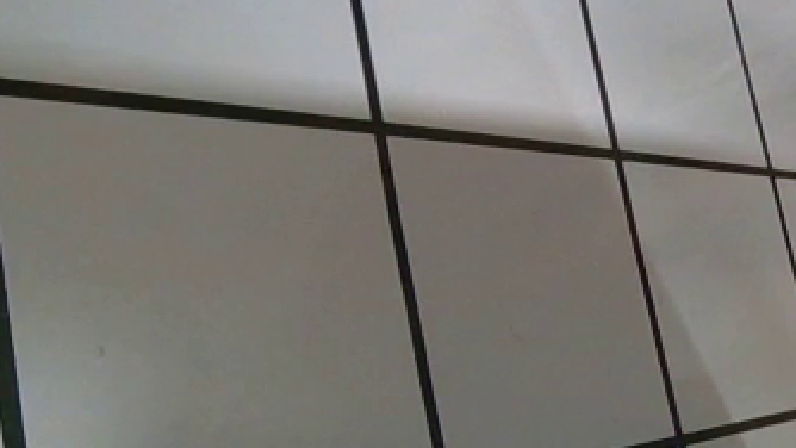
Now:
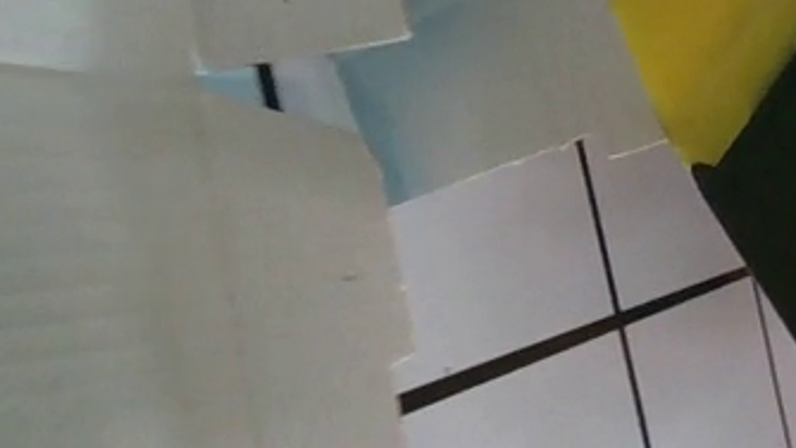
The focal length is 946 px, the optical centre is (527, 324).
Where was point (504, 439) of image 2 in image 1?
out of view
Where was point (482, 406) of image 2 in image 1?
out of view
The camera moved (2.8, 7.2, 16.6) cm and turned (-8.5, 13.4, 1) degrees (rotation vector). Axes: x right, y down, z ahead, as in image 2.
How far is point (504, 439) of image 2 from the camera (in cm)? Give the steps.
Match in image 1: out of view, so can't triangulate
Depth ≈ 19.4 cm
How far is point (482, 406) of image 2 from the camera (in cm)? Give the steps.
Match in image 1: out of view, so can't triangulate
Depth ≈ 18.9 cm
